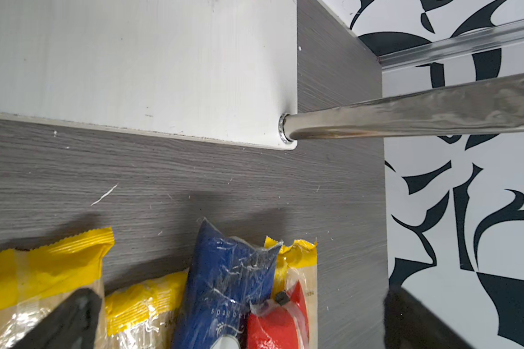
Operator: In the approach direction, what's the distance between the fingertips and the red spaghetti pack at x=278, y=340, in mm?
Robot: 86 mm.
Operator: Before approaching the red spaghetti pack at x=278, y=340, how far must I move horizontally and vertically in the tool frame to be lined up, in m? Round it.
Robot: Right 0.04 m, down 0.16 m.
